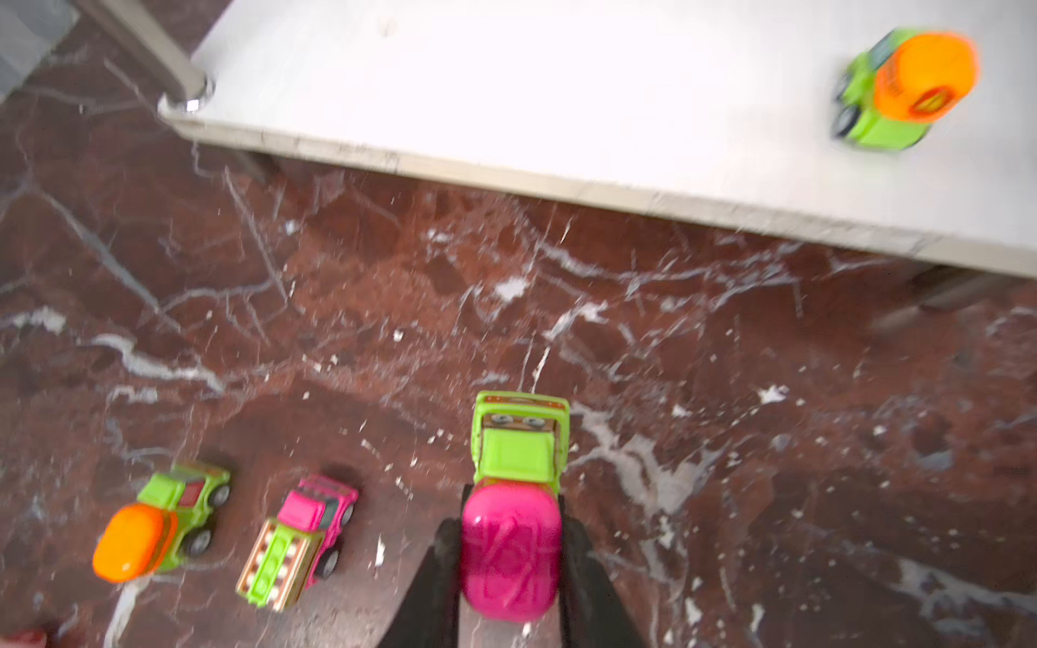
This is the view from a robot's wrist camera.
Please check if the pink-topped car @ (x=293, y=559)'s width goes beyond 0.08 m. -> Nope
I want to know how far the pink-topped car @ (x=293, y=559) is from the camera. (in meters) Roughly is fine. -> 0.17 m
